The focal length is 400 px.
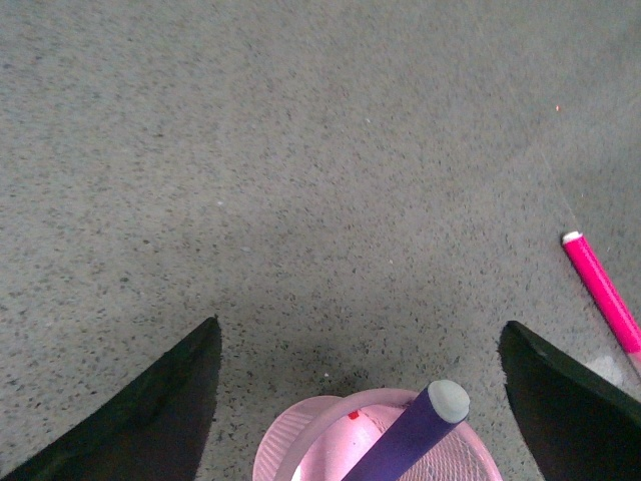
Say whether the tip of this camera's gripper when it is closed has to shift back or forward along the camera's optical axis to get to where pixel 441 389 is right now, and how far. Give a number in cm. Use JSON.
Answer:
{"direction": "forward", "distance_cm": 2.7}

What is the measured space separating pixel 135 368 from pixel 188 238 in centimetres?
8.3

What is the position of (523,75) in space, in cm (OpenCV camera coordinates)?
(20.6, -17.3, 40.2)

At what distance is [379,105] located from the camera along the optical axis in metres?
0.346

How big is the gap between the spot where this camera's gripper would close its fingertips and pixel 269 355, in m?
0.155

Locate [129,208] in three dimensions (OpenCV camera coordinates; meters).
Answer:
(-0.122, -0.024, 0.256)

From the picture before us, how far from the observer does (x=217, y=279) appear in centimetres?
25.3

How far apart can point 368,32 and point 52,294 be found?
342 mm

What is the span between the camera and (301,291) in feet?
0.871

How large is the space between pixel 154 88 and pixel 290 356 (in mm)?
219

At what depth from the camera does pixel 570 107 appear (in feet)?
1.312

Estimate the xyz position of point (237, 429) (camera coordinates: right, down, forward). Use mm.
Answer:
(-46, 103, 224)

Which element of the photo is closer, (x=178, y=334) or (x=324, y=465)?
(x=324, y=465)

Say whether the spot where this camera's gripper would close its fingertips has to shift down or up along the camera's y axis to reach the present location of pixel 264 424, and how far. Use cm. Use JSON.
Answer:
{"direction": "down", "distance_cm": 8.1}

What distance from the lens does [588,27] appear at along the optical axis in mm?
464

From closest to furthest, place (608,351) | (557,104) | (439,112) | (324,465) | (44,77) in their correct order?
(324,465) → (44,77) → (608,351) → (439,112) → (557,104)

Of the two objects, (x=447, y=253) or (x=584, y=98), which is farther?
(x=584, y=98)

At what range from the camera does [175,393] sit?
2.85 inches

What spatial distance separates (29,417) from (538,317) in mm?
328

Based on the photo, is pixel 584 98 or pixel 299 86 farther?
pixel 584 98

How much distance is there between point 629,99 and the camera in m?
0.427

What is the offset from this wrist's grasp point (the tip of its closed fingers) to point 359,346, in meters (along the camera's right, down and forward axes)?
(0.016, 0.044, 0.158)

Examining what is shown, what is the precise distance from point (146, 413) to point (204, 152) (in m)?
0.246

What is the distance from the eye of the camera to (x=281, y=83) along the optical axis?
0.330m

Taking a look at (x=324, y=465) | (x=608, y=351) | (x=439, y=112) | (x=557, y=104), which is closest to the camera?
(x=324, y=465)

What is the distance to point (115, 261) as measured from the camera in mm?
242

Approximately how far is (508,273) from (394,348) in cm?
11.4
